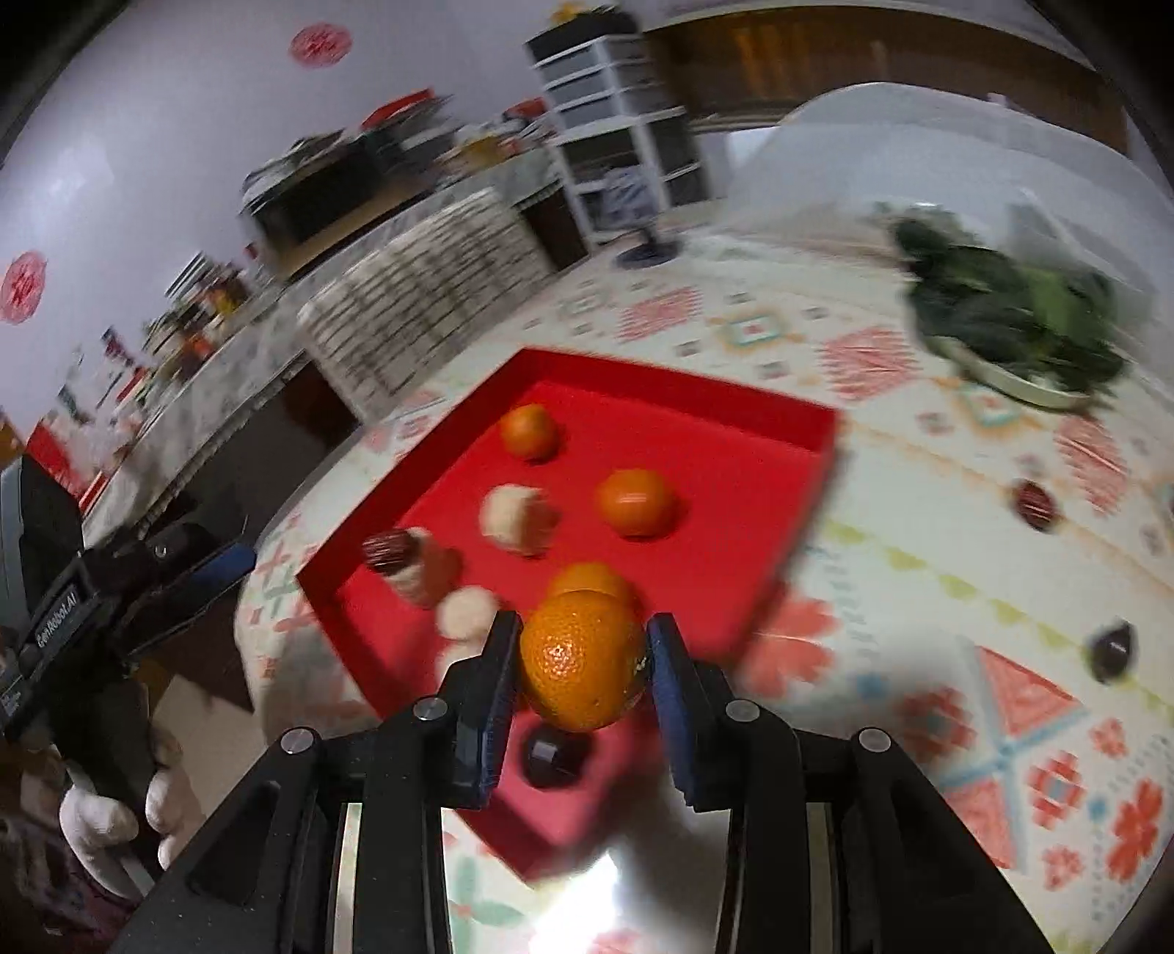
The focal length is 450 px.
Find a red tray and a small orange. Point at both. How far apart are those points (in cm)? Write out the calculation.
Red tray: pixel (743, 455), depth ≈ 23.1 cm
Small orange: pixel (585, 660), depth ≈ 9.7 cm
Gap across the image ≈ 10.7 cm
Depth gap = 23.1 - 9.7 = 13.4 cm
Distance = √(gap across the image² + depth gap²) = √(10.7² + 13.4²) = 17.1 cm
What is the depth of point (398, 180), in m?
0.99
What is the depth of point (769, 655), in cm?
16.5
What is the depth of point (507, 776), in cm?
16.3
